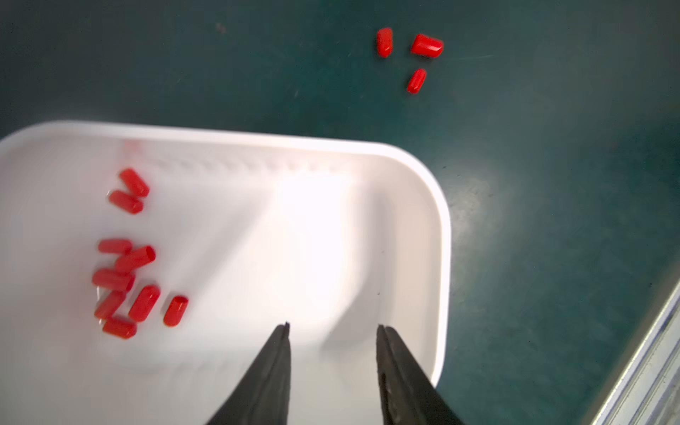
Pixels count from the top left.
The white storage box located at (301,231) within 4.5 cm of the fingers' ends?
no
